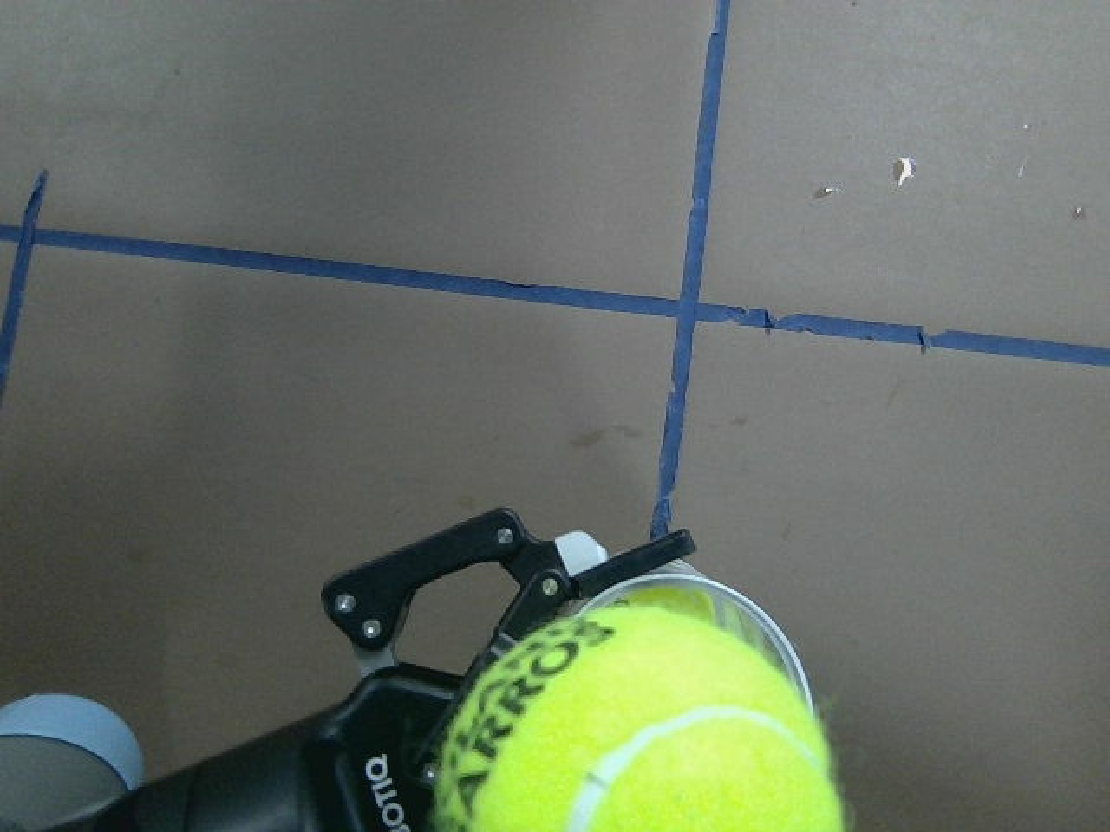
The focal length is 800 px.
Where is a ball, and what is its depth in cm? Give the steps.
Pixel: (630, 718)
Edges: (455, 718), (814, 718)
Size in the image = 814 - 455 = 359 px
Real size ≈ 7.0 cm
Depth = focal length × real size / size in the image = 800 × 7.0 / 359 = 15.6 cm
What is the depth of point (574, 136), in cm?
45.6
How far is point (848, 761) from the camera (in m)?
0.413
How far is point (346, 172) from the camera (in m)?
0.466
